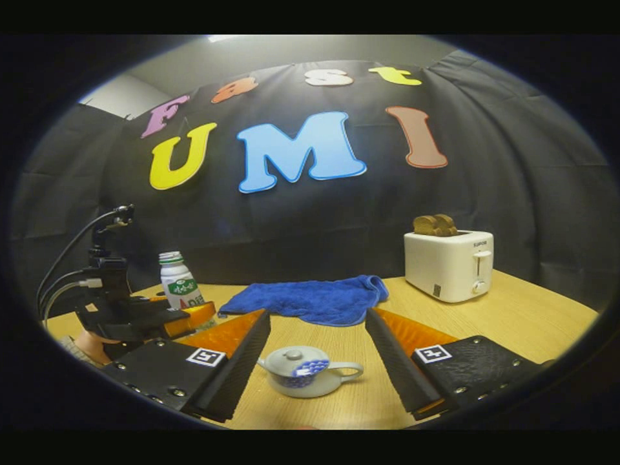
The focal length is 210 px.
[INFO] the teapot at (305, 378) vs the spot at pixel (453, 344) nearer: the spot at pixel (453, 344)
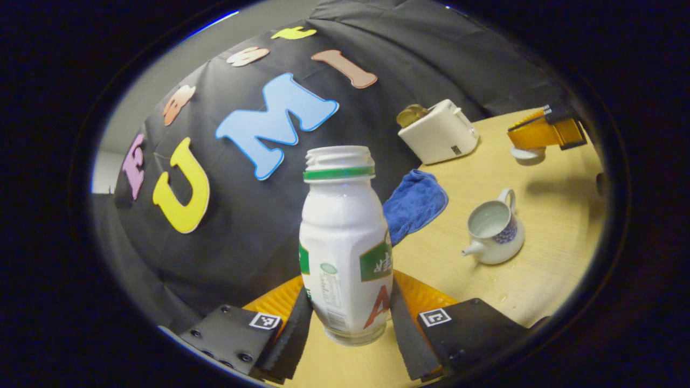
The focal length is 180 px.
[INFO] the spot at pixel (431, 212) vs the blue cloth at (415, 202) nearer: the spot at pixel (431, 212)
